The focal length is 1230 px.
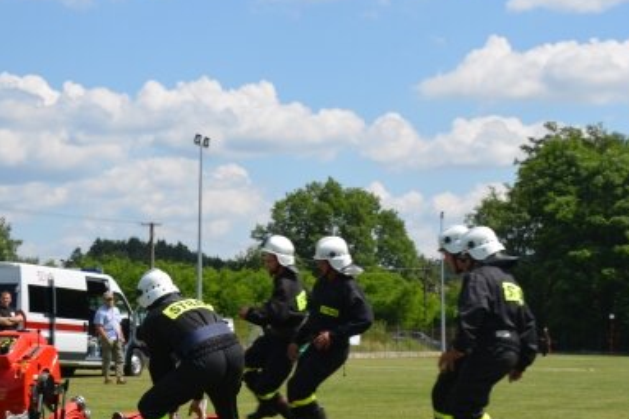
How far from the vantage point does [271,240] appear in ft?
42.7

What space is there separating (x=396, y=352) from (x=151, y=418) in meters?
61.1

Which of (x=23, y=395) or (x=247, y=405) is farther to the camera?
(x=247, y=405)

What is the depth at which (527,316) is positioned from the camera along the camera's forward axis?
10.9 metres

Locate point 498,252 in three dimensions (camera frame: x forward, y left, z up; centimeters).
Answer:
(1079, -162, -38)

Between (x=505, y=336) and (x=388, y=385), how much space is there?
59.5 feet

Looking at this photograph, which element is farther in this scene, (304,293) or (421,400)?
(421,400)

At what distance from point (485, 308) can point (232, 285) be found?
224 feet

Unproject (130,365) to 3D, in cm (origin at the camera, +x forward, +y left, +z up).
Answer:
(3223, 481, -409)

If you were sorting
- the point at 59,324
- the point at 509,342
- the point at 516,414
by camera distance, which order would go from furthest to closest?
the point at 59,324 > the point at 516,414 > the point at 509,342

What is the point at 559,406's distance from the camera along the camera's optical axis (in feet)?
68.4

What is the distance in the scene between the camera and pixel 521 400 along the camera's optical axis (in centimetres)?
2282

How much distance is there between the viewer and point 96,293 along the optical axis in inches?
1339

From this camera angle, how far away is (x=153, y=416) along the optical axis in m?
9.81

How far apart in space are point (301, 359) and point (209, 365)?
10.3 ft

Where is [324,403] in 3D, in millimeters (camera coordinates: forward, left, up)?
(21582, -175, -3419)

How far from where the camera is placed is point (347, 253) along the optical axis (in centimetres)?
1290

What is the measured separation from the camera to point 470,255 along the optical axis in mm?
10849

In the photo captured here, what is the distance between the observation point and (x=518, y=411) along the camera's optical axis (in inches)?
766

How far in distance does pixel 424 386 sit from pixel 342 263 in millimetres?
15522

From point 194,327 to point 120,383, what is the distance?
61.8 feet

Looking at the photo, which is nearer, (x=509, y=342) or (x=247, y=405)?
(x=509, y=342)

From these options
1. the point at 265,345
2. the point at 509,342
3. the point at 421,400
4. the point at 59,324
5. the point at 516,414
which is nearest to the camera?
the point at 509,342
